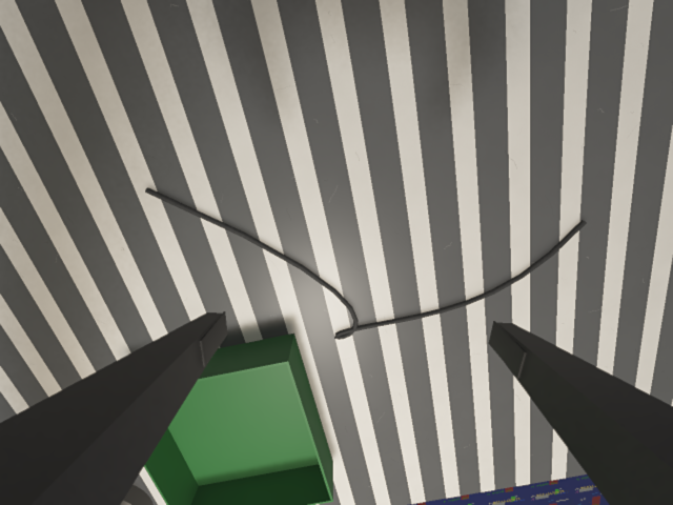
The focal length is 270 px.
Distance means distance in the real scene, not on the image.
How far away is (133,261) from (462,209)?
31.3cm

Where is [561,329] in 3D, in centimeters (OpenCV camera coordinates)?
(24.1, 8.3, 28.7)

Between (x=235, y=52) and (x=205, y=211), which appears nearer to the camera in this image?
(x=235, y=52)

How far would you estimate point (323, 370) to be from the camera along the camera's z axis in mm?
296

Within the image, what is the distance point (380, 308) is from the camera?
276 millimetres

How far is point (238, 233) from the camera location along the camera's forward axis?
244 millimetres

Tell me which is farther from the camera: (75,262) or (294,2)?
(75,262)

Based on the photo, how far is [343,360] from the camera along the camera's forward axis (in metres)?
0.293

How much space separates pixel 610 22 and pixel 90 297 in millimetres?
509

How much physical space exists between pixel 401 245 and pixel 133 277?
261mm

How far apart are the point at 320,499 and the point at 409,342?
0.661 ft

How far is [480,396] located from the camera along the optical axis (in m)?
0.311

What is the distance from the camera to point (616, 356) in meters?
0.299

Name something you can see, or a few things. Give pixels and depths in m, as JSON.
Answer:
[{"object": "tray", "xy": [246, 433], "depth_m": 0.316}]

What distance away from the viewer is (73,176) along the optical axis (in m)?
0.232

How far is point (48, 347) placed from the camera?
0.920 feet

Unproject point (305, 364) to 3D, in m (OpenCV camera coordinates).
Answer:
(-0.034, 0.123, 0.293)
